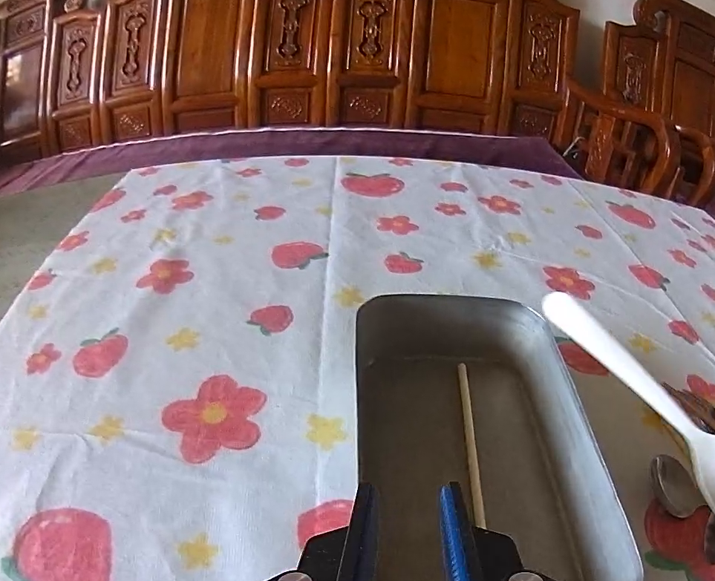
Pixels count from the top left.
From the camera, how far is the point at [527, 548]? 200mm
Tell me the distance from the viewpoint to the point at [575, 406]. 221mm
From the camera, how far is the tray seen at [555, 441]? 243mm
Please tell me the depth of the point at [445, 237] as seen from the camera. 474mm
